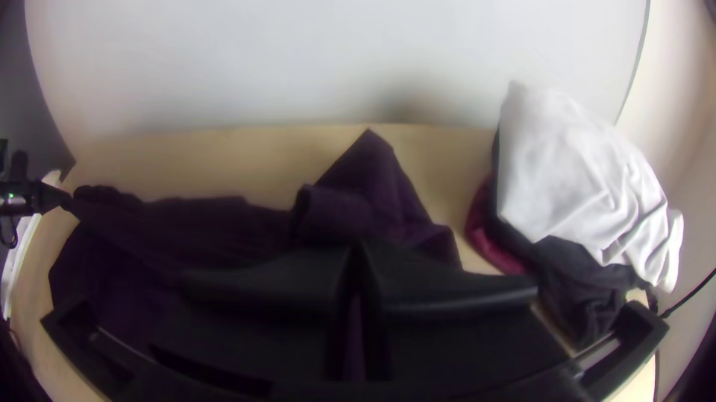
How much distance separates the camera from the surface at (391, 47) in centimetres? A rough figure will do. 41
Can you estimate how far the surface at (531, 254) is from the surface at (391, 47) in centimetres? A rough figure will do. 39
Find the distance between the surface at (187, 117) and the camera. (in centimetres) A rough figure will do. 54
